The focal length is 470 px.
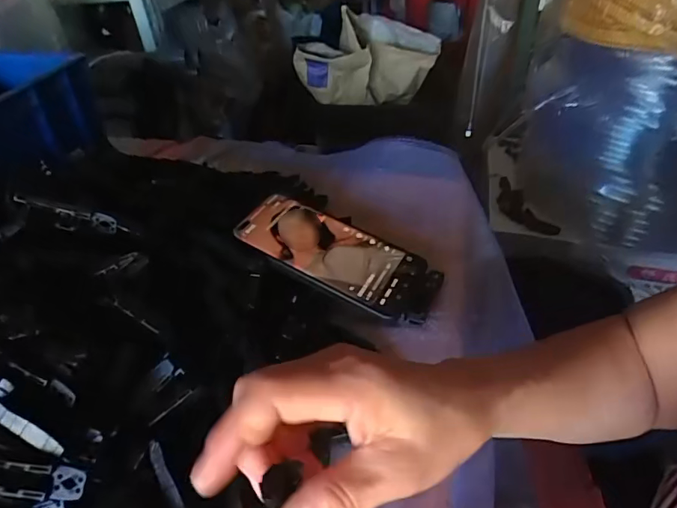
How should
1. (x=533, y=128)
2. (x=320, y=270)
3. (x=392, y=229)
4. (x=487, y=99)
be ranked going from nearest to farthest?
(x=320, y=270)
(x=392, y=229)
(x=533, y=128)
(x=487, y=99)

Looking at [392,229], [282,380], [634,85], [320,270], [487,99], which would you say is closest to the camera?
[282,380]

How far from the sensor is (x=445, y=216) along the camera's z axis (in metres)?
0.492

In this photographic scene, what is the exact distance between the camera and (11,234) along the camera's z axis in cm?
29.6

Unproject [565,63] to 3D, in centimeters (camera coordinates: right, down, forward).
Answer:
(39.1, -32.9, 82.3)

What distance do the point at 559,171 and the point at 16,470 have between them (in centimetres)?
89.3

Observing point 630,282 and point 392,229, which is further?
point 630,282

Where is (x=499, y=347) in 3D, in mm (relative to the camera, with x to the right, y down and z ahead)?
(121, 70, 358)

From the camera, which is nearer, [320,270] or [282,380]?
[282,380]

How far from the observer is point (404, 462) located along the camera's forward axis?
19.2 centimetres

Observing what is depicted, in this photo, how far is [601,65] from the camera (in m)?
0.699

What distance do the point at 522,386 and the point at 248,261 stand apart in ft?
0.761

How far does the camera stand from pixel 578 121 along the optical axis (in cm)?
77.9

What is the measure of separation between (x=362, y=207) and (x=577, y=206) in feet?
2.013

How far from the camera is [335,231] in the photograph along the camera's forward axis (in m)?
0.429

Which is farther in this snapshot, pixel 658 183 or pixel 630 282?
pixel 630 282

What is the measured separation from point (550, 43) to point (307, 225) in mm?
670

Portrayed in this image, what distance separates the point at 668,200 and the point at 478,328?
0.566m

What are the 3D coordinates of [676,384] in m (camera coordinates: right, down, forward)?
(0.212, 0.082, 0.300)

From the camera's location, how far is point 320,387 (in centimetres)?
18.6

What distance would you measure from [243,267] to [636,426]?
30.4 cm

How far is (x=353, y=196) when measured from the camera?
51.1cm

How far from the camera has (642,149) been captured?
73.2 centimetres
